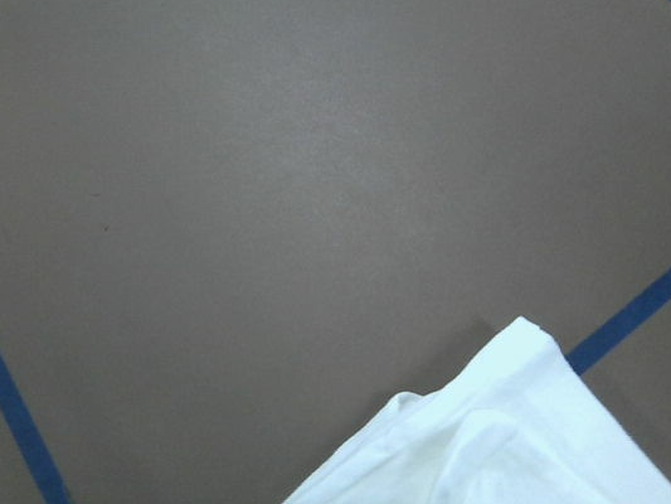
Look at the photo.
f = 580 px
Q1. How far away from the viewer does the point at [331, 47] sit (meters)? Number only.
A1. 0.324

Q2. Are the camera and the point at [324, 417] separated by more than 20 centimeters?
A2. yes

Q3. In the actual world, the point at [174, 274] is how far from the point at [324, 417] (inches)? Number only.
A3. 3.9

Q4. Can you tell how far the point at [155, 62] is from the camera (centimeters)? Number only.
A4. 33.2

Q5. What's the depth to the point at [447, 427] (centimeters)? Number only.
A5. 23.6

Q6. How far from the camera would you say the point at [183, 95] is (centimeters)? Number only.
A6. 32.2

